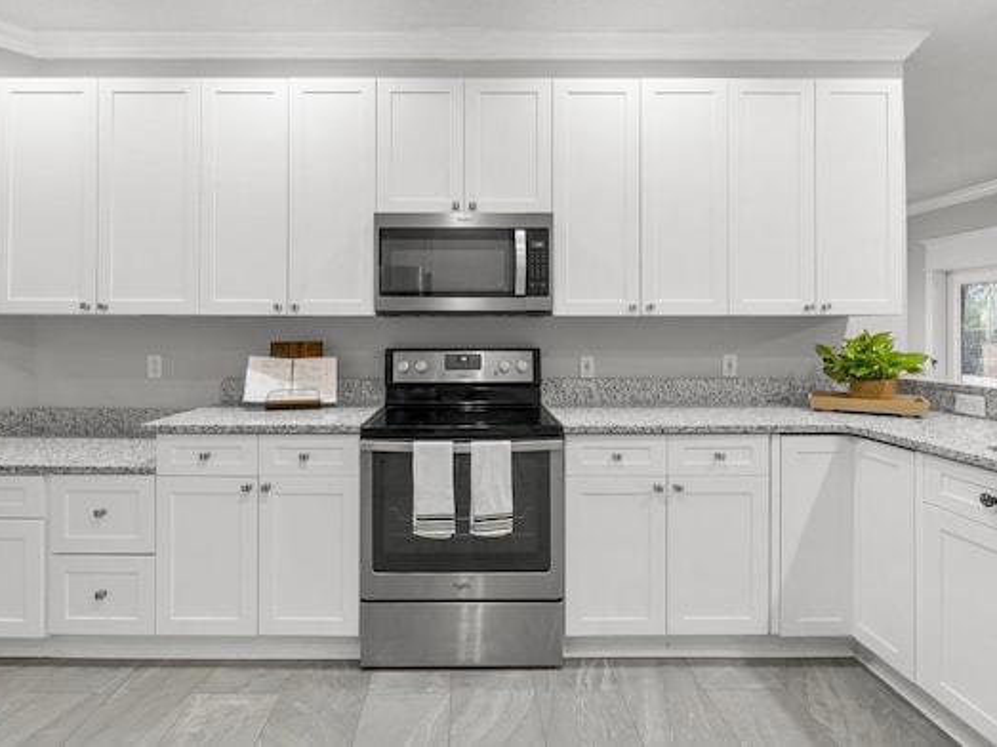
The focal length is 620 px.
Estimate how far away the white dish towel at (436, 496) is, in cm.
228.5
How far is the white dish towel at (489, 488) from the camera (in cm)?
230.1
